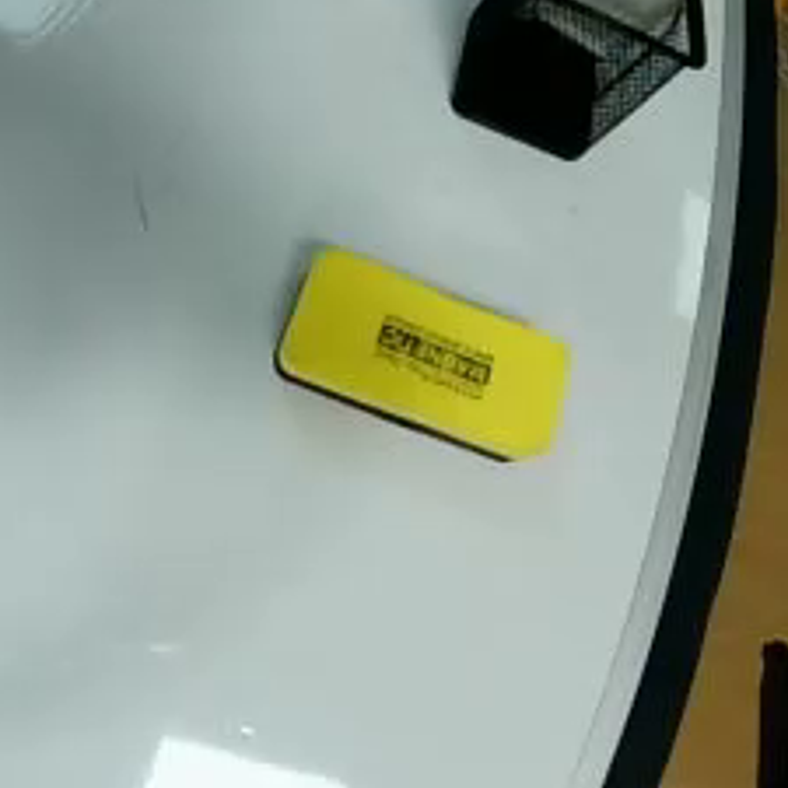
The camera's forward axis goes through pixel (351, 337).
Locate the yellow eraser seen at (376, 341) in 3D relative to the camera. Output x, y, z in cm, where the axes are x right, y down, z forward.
(1.2, 0.3, 26.9)
